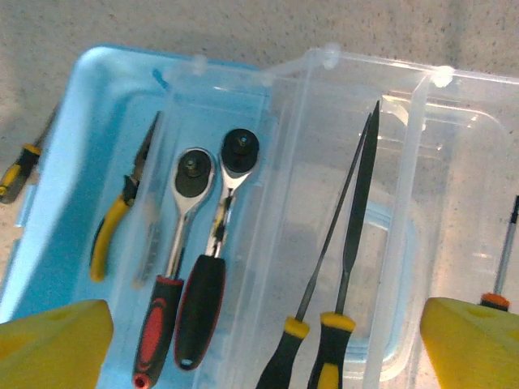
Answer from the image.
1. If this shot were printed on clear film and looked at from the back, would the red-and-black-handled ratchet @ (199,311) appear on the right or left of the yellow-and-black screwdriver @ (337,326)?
Right
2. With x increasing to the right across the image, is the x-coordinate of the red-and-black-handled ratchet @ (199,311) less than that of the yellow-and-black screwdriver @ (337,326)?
Yes
